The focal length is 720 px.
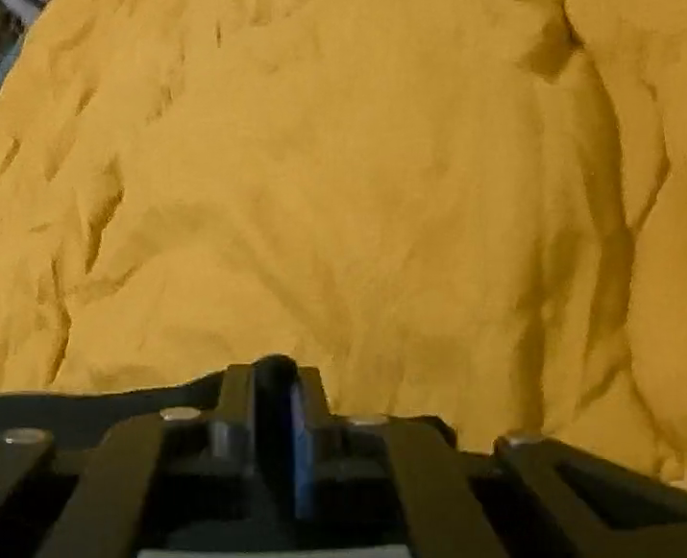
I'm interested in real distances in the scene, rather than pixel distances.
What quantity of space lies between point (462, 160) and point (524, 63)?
3.3 cm

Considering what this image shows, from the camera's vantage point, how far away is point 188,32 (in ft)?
1.750

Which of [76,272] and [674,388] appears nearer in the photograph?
[674,388]

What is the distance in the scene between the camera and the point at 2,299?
20.30 inches

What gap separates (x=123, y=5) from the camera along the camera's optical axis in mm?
914

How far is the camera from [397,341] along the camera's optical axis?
173 mm

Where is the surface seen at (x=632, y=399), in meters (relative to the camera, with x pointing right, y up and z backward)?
(0.053, -0.023, -0.123)

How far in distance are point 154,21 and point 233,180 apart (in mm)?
481

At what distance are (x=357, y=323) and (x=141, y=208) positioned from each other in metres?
0.212

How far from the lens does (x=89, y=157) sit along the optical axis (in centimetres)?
55.9

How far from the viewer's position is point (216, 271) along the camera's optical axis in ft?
0.876

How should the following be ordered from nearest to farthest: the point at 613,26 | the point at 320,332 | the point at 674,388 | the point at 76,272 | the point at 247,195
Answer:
the point at 674,388, the point at 613,26, the point at 320,332, the point at 247,195, the point at 76,272

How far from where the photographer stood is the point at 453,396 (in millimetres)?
150

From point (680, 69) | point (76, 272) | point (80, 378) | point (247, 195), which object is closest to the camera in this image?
point (680, 69)

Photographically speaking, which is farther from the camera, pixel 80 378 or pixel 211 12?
pixel 211 12

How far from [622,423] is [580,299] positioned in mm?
28

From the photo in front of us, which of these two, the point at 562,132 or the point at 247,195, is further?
the point at 247,195

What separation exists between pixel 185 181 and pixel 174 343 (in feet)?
0.318

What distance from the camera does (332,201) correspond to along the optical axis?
22.6 centimetres

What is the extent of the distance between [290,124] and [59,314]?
0.208 m

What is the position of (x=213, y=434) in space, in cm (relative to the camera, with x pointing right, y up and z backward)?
(-1.8, -2.2, -9.7)

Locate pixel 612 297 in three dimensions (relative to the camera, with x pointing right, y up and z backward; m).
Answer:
(0.054, -0.004, -0.136)

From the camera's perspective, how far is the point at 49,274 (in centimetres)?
44.7
